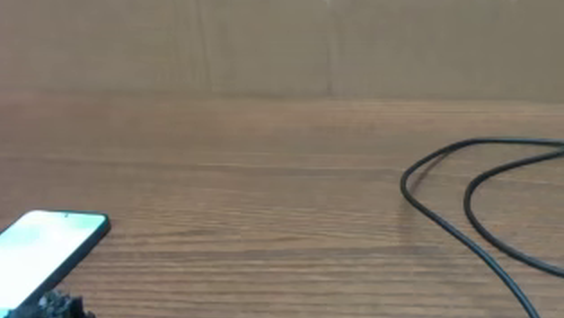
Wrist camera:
Operator: Estimate the camera's range to the surface at (494, 38). Use a full sentence.
Robot: From the lens, the surface at (494, 38) is about 22.4 inches away.
Operator: what is distance of the surface at (340, 248) to the camera
Use a full sentence.
Robot: Looking through the camera, the surface at (340, 248) is about 16.4 inches away.
Operator: If you stretched a string from the surface at (340, 248) straight to the surface at (494, 38), how long would it be? Use a full sentence.
Robot: The segment joining the surface at (340, 248) and the surface at (494, 38) has a length of 11.7 inches.
Operator: How far off is the surface at (108, 275) from whoever took this picture? Use a full sentence.
Robot: The surface at (108, 275) appears at a camera distance of 17.0 inches.
Operator: Find the real distance, not the image one, between the surface at (546, 35) and the surface at (491, 36). Use a full sentence.
Robot: The surface at (491, 36) lies at a distance from the surface at (546, 35) of about 2.2 inches.
Operator: What distance separates the surface at (108, 275) from the surface at (385, 60)? Reply in plain English.
Robot: Straight-line distance, the surface at (108, 275) to the surface at (385, 60): 13.8 inches.
Operator: camera to the surface at (546, 35) distance pls
Use a full sentence.
Robot: The camera is separated from the surface at (546, 35) by 21.6 inches.
